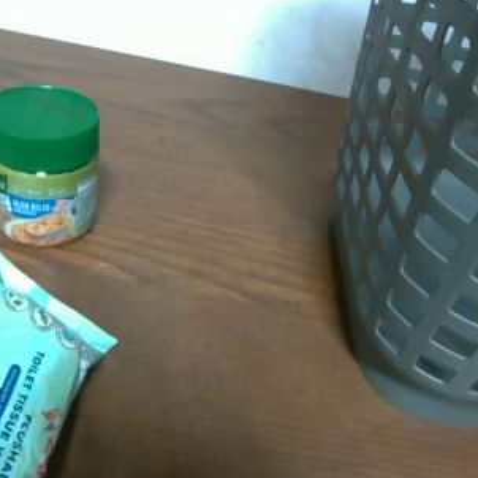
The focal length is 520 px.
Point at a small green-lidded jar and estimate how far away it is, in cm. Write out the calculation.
Location: (41, 117)
Edges: (41, 86), (41, 246)
Size in the image = 246 - 86 = 160 px
True size: about 10.0 cm
Distance from the camera = focal length * true size / size in the image = 520 * 10.0 / 160 = 32.5 cm
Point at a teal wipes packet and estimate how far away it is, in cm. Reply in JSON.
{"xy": [34, 345], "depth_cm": 22.4}
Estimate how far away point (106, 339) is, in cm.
27.7
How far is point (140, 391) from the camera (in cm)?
26.6
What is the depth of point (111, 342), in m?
0.28
